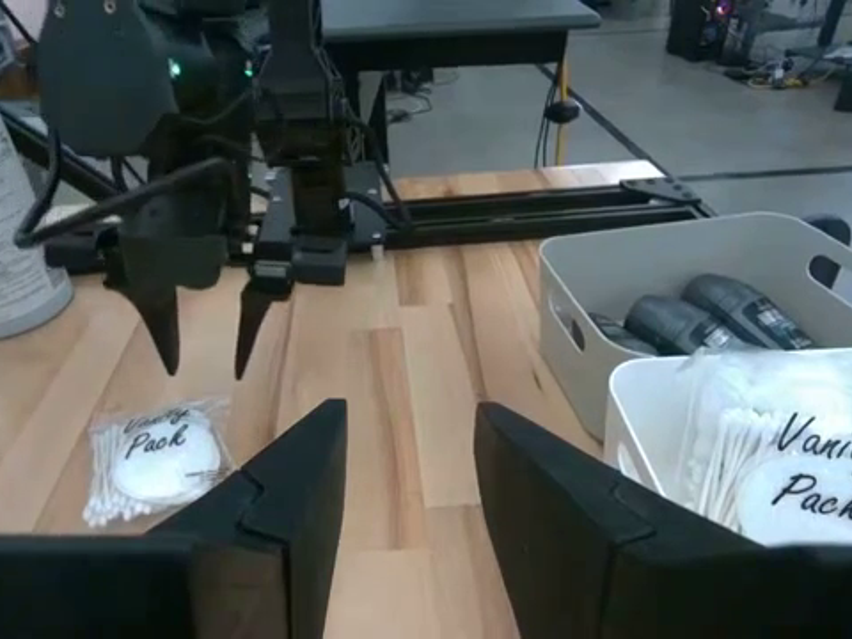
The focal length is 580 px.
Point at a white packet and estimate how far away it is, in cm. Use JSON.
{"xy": [162, 458], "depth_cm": 34.2}
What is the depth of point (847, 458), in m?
0.251
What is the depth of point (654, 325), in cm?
39.3
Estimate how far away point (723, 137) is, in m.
3.155
